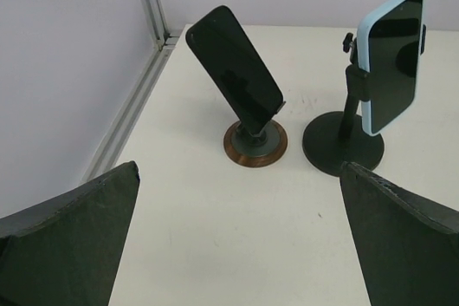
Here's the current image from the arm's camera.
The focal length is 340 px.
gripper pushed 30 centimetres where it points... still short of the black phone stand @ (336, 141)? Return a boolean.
False
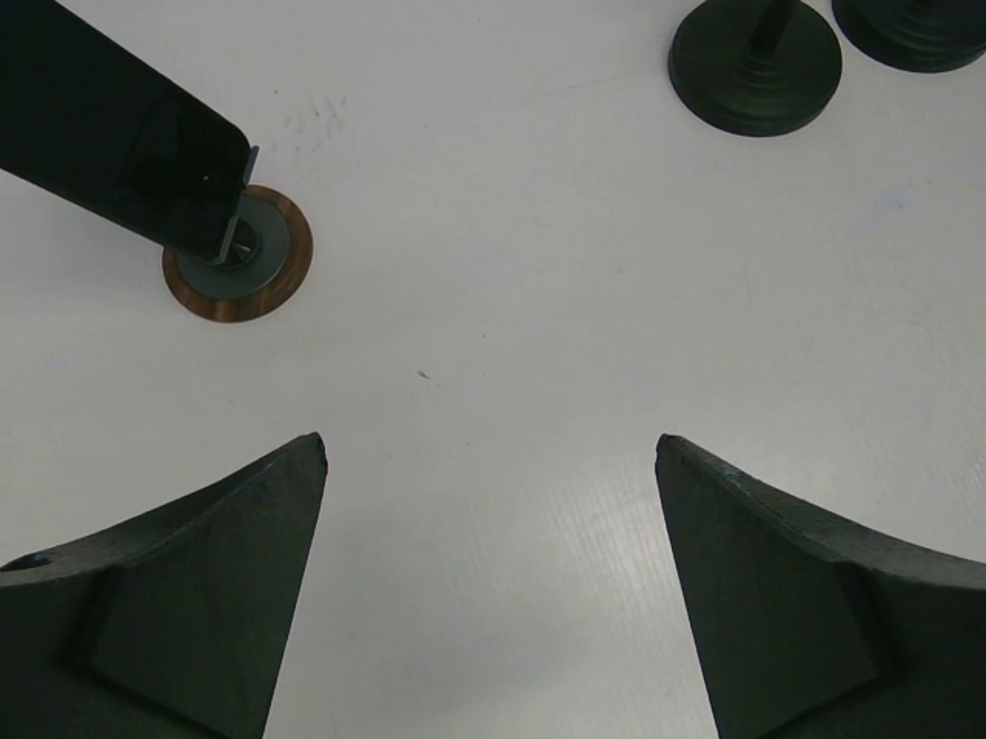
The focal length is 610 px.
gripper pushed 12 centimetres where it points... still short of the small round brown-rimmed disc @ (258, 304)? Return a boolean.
True
